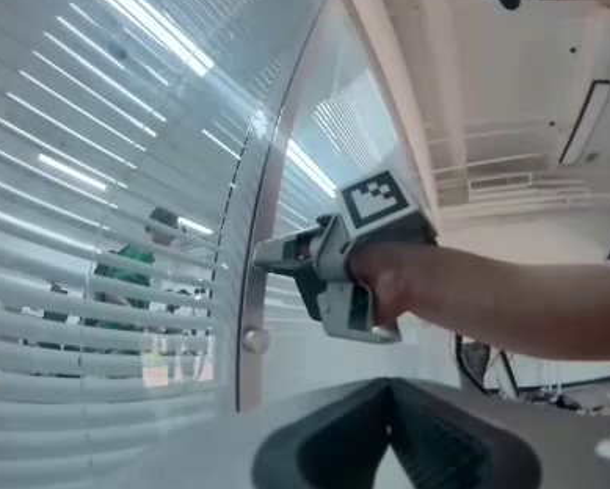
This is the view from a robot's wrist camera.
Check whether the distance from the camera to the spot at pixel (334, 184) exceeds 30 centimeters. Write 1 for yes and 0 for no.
1
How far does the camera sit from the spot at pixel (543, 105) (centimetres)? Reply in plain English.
Around 164.0 centimeters.
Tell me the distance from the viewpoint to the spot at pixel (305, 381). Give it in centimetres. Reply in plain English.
Maybe 36.7 centimeters.
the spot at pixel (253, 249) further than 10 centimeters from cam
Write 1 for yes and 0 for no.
1
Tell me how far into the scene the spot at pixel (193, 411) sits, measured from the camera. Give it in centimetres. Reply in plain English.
Somewhere near 22.2 centimeters.
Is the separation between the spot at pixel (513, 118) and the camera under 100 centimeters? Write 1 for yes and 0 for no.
0
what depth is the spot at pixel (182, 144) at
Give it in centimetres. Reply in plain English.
The depth is 26.9 centimeters.
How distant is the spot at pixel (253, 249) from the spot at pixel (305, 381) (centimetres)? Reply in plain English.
Estimated: 23.7 centimeters.
